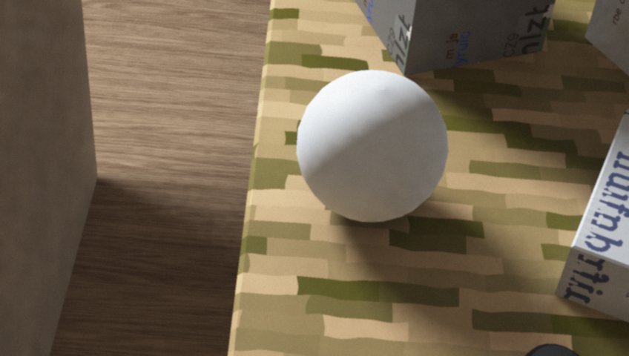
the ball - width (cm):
5.5
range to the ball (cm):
37.7
